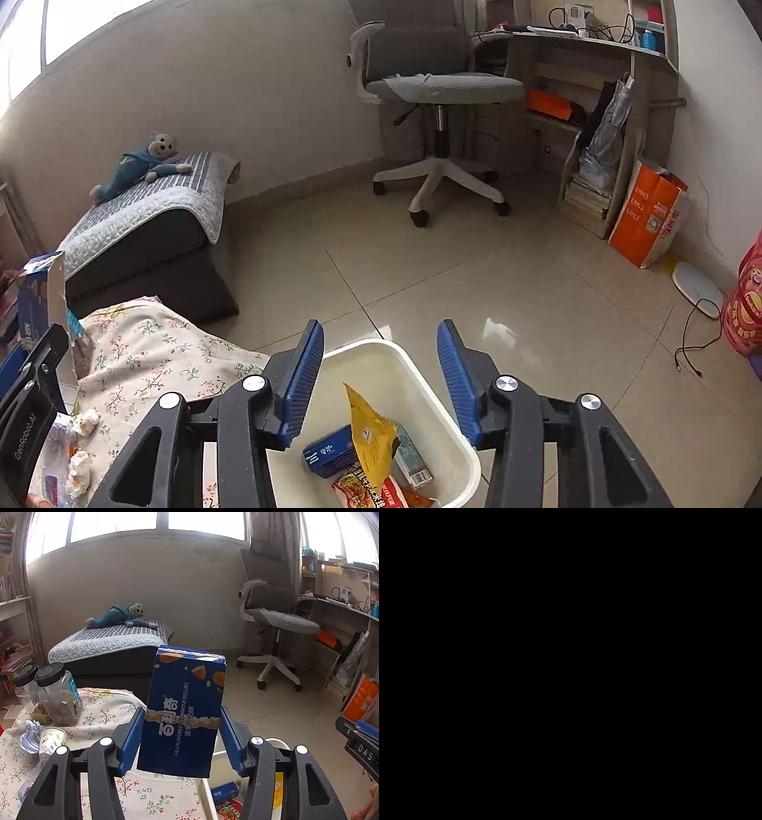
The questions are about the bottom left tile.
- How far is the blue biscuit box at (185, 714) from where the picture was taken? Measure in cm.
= 10.4
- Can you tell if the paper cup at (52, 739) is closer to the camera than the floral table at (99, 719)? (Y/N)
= Y
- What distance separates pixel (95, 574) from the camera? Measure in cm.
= 89.0
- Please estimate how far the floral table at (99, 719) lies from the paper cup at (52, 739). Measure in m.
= 0.151
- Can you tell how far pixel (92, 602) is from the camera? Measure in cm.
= 97.5
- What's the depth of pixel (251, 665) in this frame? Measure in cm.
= 130.6
